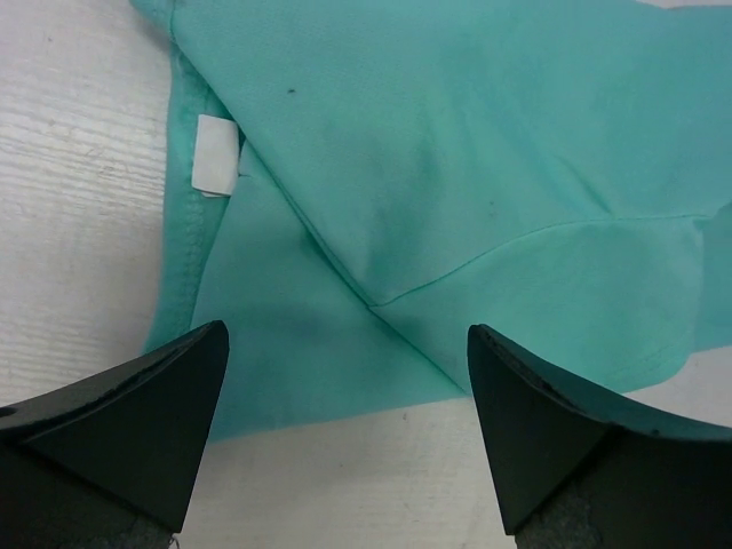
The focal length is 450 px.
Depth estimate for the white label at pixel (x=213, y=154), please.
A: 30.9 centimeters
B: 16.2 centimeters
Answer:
B: 16.2 centimeters
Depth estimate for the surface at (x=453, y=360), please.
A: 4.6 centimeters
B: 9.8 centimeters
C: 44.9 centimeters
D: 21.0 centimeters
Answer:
D: 21.0 centimeters
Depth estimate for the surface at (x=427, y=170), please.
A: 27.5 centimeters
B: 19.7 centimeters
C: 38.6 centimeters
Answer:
B: 19.7 centimeters
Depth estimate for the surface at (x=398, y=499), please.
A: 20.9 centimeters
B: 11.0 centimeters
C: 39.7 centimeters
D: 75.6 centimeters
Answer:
A: 20.9 centimeters
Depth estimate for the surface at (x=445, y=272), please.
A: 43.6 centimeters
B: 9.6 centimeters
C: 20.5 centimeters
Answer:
C: 20.5 centimeters
